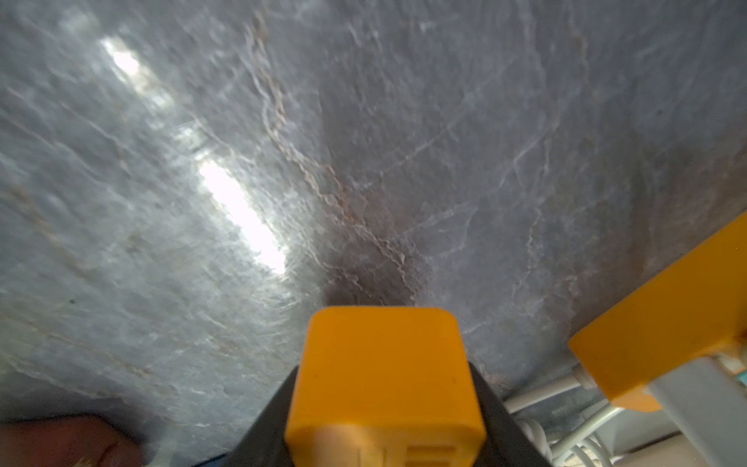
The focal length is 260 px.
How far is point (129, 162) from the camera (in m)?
0.067
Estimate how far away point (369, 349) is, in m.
0.071
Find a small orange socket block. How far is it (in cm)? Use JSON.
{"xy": [384, 371], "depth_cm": 6.7}
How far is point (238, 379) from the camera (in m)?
0.130
